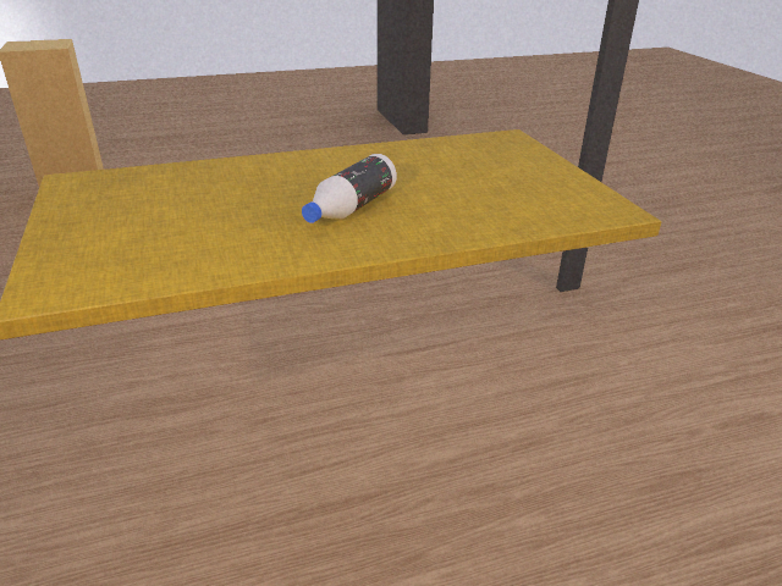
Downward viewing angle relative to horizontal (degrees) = 33
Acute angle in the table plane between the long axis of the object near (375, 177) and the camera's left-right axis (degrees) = 59
